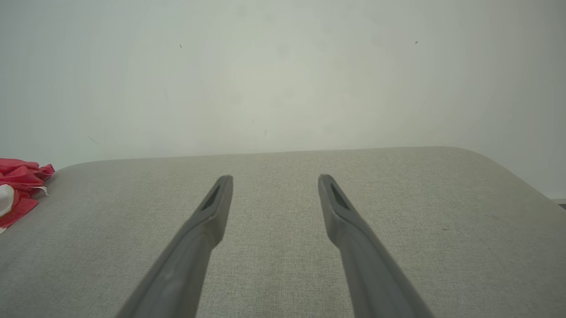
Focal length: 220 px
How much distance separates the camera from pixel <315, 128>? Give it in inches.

~23 in.

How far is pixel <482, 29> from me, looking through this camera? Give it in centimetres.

~45 cm.

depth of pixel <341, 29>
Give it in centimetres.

~48 cm.

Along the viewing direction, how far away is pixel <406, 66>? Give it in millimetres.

~501 mm.

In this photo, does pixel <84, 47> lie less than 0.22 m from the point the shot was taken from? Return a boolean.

False

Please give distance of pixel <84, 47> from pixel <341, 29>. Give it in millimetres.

~661 mm.

